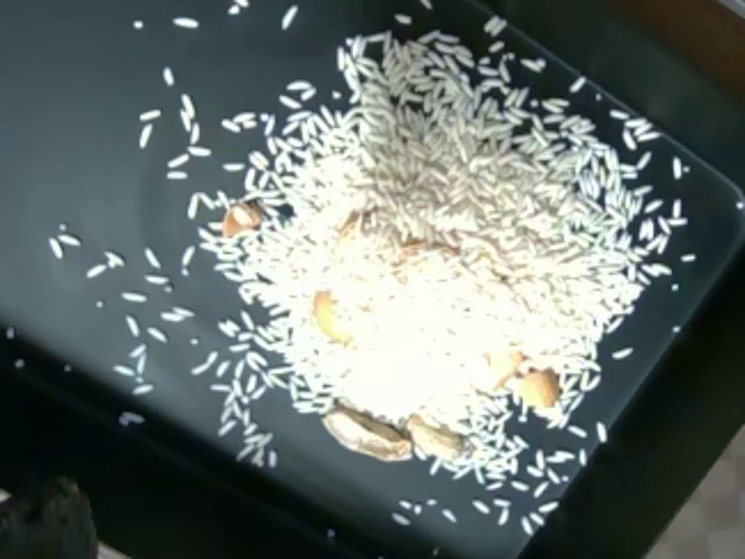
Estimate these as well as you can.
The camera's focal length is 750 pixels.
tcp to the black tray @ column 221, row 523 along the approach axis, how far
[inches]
3.7
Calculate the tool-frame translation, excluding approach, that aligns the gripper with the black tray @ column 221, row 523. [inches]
left by 2.5, then down by 3.9
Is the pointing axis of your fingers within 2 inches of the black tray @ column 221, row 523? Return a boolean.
false
